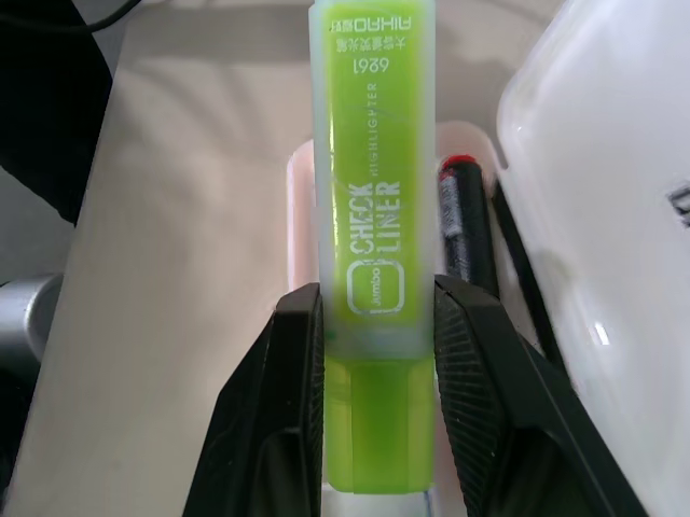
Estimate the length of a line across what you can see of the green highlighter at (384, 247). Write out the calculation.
Real span ≈ 2.3 cm
Opposite edges: (319, 247), (432, 247)
Apparent span = 432 - 319 = 113 px
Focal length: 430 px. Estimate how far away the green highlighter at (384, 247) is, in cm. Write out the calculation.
Depth = focal length * real span / apparent span = 430 * 2.3 / 113 = 8.8 cm
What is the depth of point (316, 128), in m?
0.088
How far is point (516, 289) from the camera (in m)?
0.151
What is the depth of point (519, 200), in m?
0.159
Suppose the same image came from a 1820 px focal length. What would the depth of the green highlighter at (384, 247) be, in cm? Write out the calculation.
Depth = focal length * real span / apparent span = 1820 * 2.3 / 113 = 37.0 cm
